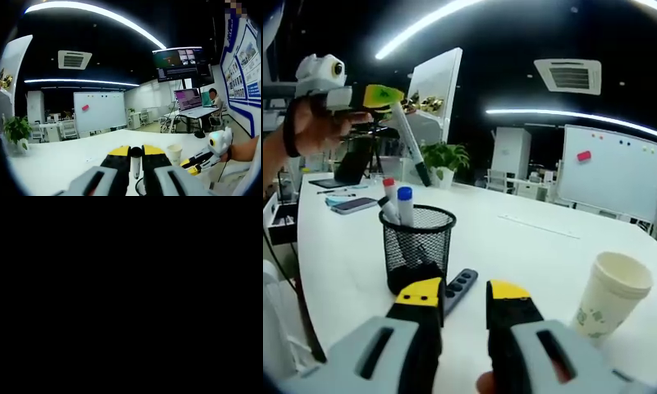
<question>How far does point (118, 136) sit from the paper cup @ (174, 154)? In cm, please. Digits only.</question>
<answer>77</answer>
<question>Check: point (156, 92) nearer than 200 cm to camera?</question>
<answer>no</answer>
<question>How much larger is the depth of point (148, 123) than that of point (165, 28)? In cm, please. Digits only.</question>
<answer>312</answer>
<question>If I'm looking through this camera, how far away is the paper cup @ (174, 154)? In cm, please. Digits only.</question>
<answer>29</answer>
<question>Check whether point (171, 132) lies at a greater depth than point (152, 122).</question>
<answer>no</answer>
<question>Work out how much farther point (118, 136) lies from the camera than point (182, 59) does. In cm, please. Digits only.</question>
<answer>20</answer>
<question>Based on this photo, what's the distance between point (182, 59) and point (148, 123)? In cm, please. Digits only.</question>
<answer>438</answer>
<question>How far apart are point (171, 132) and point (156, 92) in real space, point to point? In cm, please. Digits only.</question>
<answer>344</answer>
